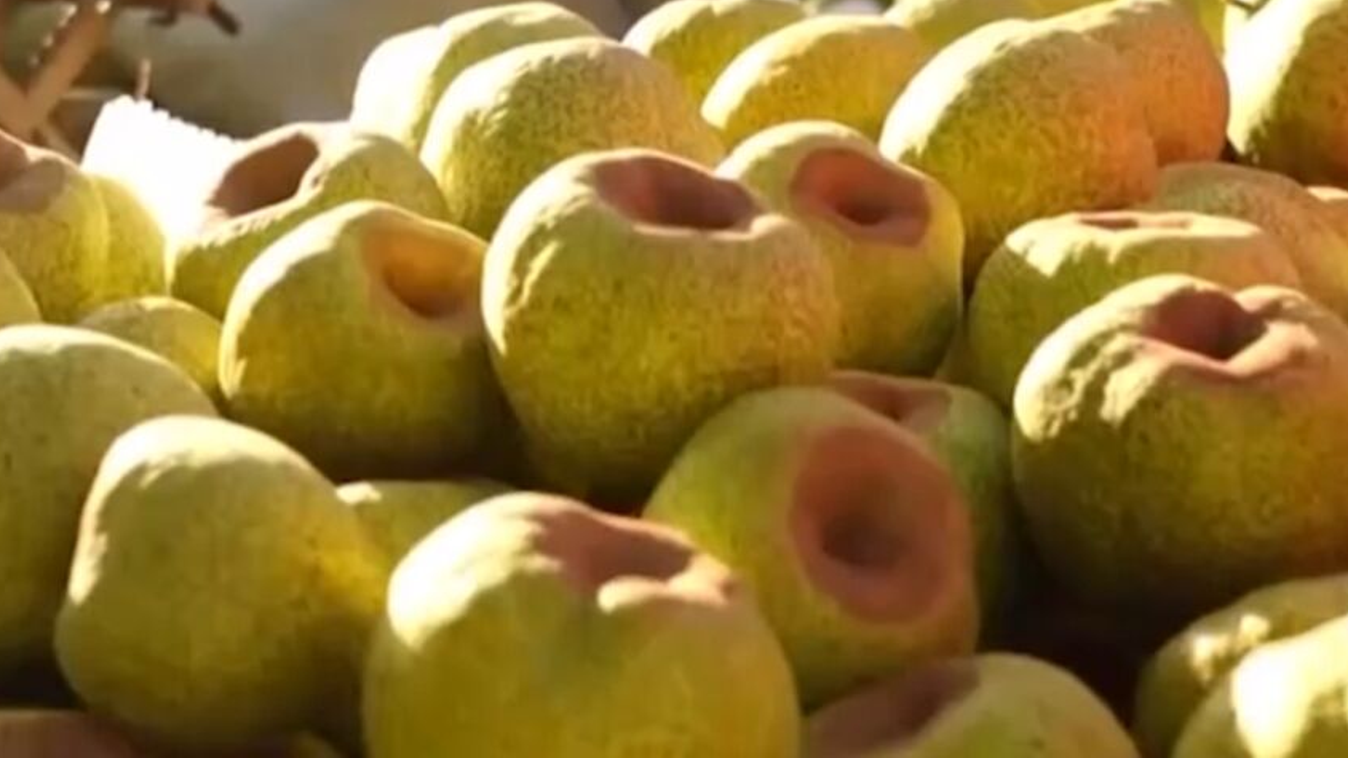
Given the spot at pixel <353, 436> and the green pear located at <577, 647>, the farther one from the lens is the spot at pixel <353, 436>.
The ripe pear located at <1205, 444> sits 1045 mm from the camera.
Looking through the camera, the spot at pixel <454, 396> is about 1117 mm away.
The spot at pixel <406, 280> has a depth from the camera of 1141 mm.
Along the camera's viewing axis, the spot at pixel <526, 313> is 1084 mm out.
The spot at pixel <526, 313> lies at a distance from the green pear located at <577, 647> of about 150 mm.
